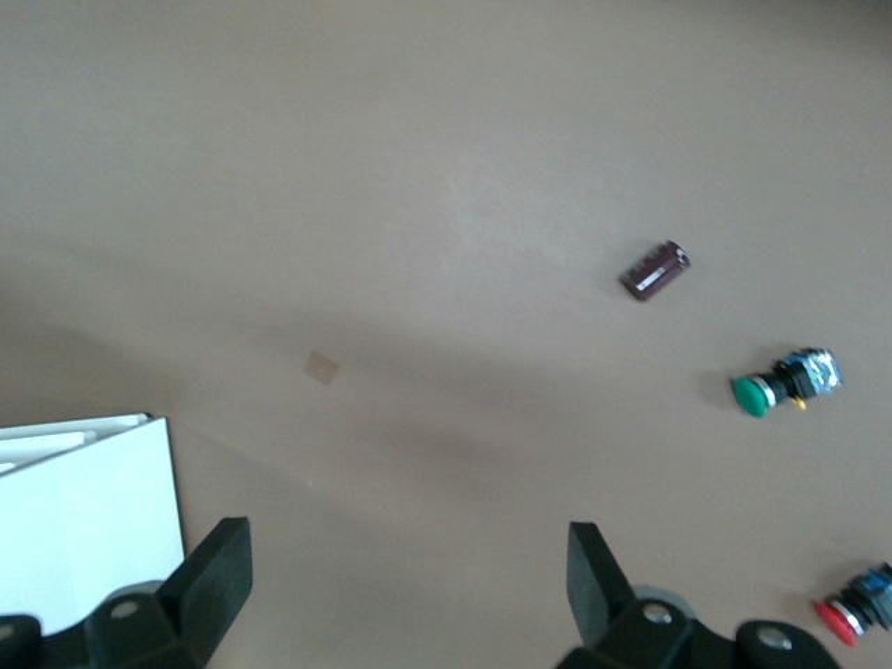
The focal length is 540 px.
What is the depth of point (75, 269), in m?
0.53
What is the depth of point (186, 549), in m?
0.55
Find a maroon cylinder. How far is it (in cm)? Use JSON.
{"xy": [666, 261], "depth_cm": 46.0}
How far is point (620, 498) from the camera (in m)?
0.51
